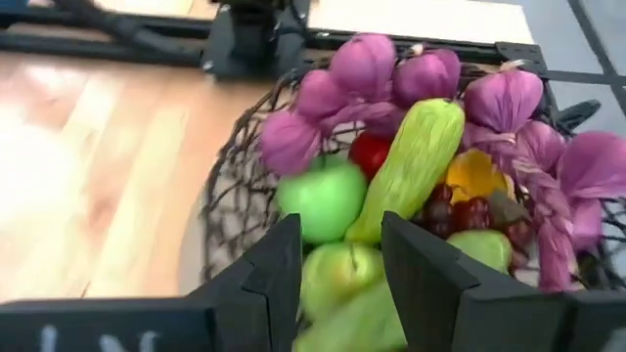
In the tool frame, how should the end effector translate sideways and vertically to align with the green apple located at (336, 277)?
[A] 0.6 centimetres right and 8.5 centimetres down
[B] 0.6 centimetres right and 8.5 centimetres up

[A]

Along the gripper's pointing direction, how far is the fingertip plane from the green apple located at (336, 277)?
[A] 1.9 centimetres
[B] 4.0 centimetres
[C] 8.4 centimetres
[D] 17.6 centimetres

[C]

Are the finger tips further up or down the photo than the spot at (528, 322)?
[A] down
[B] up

[B]

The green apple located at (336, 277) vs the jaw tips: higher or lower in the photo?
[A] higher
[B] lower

[B]

